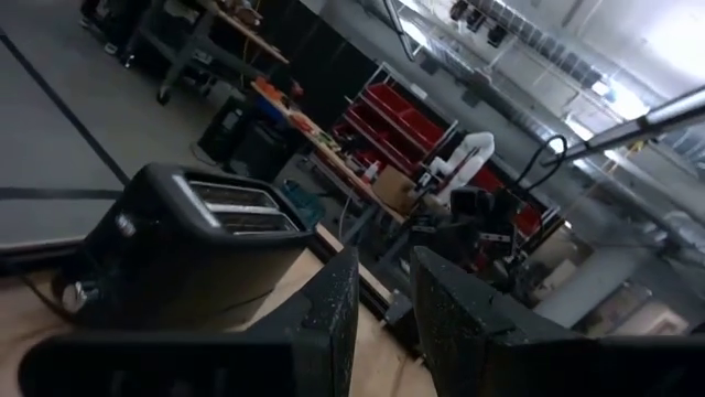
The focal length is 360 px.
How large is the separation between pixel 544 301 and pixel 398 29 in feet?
14.305

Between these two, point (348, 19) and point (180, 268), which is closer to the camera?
point (180, 268)

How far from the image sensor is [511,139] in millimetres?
4877

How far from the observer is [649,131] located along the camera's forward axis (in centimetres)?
259.1

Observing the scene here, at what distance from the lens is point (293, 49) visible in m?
4.935

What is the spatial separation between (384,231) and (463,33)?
8.766ft

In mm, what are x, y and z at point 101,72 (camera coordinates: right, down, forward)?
(-2129, -1091, 2967)

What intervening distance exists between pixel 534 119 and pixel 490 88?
2.266 feet

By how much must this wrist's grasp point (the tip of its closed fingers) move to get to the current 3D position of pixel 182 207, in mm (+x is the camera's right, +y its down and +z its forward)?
(-163, -14, 204)

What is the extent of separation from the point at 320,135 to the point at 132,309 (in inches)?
120.55

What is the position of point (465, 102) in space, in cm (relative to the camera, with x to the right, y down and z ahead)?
(154.4, -139.8, 497.8)

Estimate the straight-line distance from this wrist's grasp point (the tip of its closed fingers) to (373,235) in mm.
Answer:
3805

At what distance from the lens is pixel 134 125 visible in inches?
103.88

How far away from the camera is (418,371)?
72.8 cm

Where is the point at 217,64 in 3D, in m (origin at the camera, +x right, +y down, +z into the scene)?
(-1.396, -1.395, 3.601)

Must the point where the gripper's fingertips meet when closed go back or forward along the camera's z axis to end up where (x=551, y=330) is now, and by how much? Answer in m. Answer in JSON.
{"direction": "back", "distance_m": 0.050}

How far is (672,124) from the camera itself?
2.271 meters

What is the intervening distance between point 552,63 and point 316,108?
2842mm

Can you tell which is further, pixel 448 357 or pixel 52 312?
pixel 52 312

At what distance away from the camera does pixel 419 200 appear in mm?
2846

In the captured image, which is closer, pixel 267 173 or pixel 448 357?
pixel 448 357

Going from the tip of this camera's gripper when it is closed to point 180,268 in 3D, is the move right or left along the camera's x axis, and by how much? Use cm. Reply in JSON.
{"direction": "left", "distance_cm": 16.3}

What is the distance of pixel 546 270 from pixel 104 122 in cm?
538.0

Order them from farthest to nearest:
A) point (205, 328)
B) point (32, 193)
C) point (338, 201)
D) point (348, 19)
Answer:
point (348, 19)
point (338, 201)
point (32, 193)
point (205, 328)

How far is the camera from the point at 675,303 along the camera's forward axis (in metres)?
4.401

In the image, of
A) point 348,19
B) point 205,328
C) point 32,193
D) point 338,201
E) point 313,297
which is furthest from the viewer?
point 348,19

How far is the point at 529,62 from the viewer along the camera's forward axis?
13.950ft
